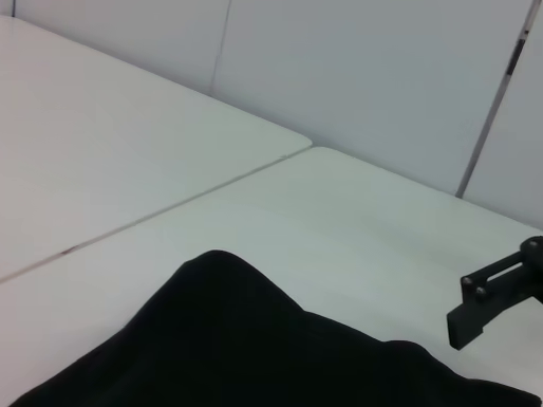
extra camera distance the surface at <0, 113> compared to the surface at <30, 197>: 14.7 centimetres
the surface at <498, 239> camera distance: 72.5 centimetres
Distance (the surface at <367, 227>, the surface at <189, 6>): 45.9 centimetres
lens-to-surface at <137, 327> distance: 41.2 centimetres
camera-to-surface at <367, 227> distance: 66.2 centimetres
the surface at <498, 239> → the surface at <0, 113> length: 55.6 centimetres
